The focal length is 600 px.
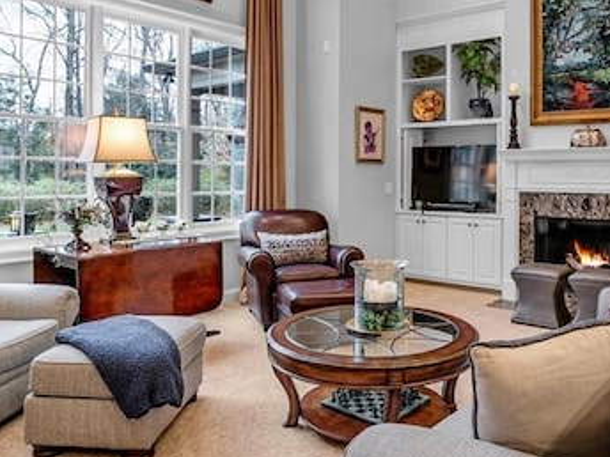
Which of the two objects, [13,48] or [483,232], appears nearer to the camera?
[13,48]

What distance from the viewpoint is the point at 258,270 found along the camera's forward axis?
13.7 ft

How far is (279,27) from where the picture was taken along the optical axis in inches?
218

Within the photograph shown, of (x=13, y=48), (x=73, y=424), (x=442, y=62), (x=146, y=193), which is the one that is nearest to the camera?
(x=73, y=424)

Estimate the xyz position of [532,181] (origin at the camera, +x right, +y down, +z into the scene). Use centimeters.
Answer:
(208, -43, 533)

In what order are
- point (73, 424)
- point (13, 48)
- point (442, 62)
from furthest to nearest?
1. point (442, 62)
2. point (13, 48)
3. point (73, 424)

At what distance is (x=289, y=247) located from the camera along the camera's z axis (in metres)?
4.61

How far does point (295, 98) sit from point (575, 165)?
271cm

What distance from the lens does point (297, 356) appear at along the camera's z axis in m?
2.38

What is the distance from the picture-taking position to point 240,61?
5562mm

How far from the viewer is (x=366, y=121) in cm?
592

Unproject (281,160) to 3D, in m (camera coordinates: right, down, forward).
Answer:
(-0.22, -0.65, 5.61)

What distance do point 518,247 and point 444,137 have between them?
1.52m

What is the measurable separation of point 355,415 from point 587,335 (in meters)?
1.64

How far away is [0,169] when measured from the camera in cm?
413

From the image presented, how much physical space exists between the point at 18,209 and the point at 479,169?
4.06m

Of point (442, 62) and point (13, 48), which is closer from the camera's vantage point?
point (13, 48)

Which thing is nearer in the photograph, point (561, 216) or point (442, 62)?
point (561, 216)

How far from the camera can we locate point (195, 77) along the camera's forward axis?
17.2ft

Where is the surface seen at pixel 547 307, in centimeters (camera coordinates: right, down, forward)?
(178, 57, 438)

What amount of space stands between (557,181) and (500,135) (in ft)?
2.40

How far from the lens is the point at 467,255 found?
5.86m

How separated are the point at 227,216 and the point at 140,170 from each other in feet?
3.26
